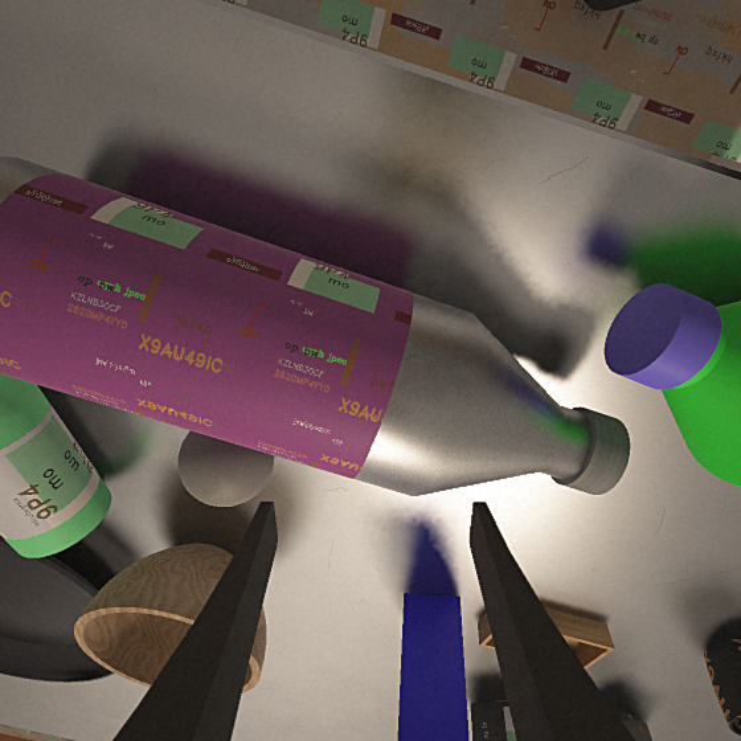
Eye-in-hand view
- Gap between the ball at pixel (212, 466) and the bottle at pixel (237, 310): 22 millimetres
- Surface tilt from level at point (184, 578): 74°
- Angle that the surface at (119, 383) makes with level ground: 6°
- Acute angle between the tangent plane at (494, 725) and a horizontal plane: 90°
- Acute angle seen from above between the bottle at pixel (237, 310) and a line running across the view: 18°
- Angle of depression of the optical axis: 55°
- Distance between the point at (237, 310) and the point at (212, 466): 91 millimetres
